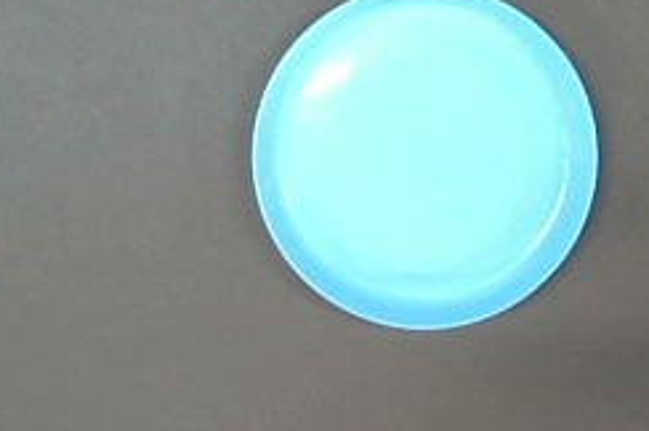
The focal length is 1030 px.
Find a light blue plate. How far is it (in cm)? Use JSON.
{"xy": [426, 126], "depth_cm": 56.8}
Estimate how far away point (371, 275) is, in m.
0.58
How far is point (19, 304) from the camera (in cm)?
58.5
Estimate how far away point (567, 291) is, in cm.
58.6
